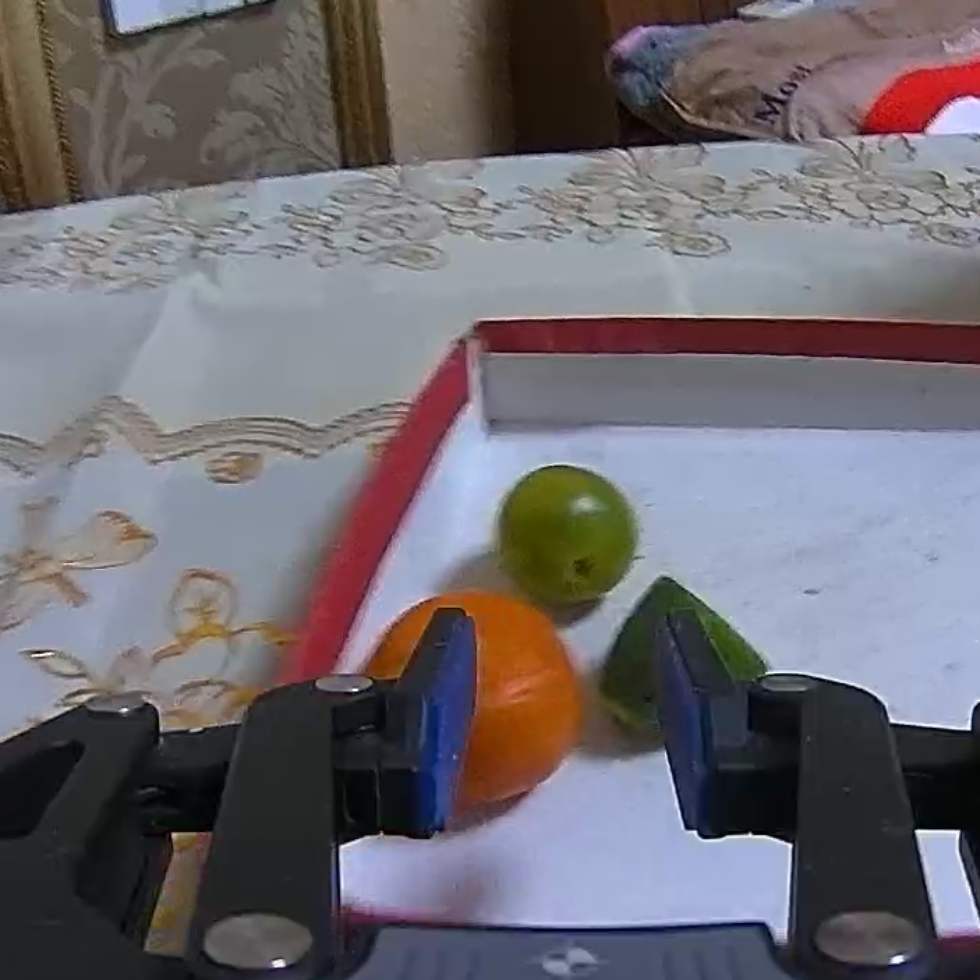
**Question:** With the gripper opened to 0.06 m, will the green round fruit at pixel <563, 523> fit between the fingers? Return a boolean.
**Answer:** True

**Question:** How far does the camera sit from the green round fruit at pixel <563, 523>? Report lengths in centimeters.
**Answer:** Maybe 23.9 cm.

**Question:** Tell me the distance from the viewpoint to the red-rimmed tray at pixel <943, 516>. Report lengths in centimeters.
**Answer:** 27.3 cm, roughly.

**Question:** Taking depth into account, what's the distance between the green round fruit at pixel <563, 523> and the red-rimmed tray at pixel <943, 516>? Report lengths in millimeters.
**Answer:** Looks like 110 mm.

